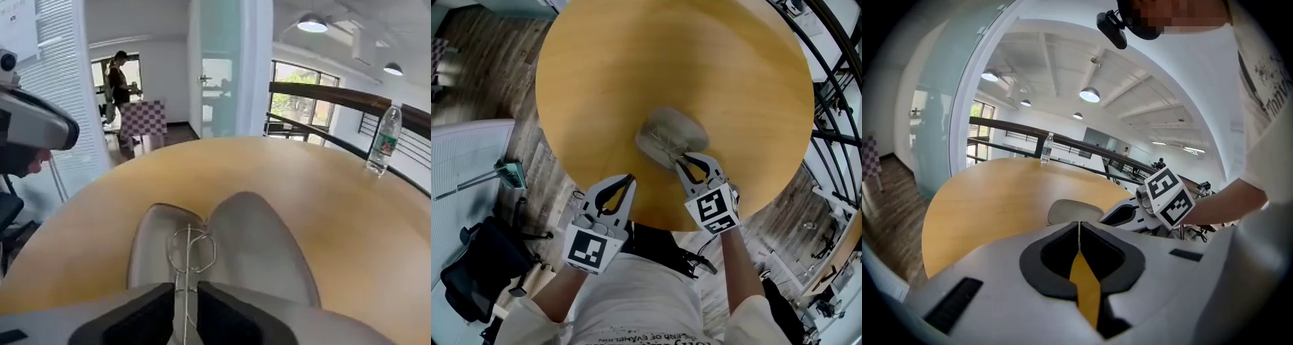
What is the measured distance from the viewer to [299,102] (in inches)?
191.67

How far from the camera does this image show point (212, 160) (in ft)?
1.408

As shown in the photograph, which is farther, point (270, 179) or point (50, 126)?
point (270, 179)

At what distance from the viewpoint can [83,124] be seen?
2.824 feet

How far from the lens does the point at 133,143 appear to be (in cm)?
262.5

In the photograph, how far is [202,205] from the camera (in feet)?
0.864

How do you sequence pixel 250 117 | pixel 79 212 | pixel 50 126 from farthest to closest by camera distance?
1. pixel 250 117
2. pixel 79 212
3. pixel 50 126

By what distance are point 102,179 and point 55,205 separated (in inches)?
45.39

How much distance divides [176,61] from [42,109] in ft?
13.207

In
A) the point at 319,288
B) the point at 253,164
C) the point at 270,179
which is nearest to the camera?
the point at 319,288

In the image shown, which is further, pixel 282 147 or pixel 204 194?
pixel 282 147

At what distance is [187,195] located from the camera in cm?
28.7

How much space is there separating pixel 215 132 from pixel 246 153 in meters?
1.162

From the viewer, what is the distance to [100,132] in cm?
93.0

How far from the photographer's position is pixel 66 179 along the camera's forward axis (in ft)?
3.134

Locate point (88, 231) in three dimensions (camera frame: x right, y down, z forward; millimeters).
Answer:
(-180, 80, 196)

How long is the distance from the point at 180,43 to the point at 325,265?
4.156m

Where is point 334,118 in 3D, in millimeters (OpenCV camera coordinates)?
(3945, -1841, 5221)

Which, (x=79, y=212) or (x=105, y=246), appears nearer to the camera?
(x=105, y=246)

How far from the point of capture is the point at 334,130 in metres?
5.298

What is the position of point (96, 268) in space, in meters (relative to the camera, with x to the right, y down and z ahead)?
(-0.131, 0.105, 0.146)

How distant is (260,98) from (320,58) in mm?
4658

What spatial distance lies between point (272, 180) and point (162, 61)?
3.906 metres
